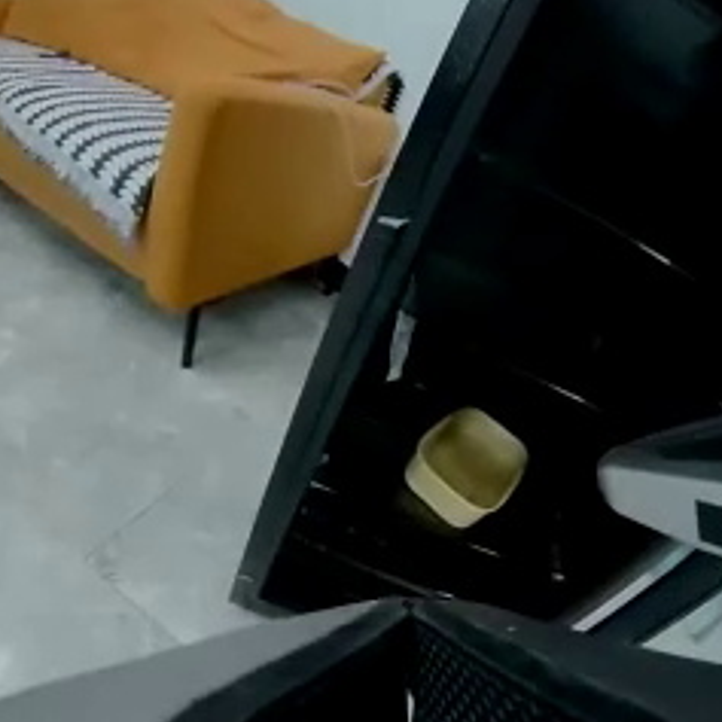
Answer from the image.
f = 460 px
Input: With the gripper opened to 20 cm, will the yellow container fit between the fingers? (Y/N)
Output: Y
Input: Of the yellow container and the orange sofa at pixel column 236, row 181, which has the smaller depth?
Output: yellow container
Input: Distance, the yellow container at pixel column 464, row 470 to the orange sofa? Use centimeters. Just the number.
Output: 55.7
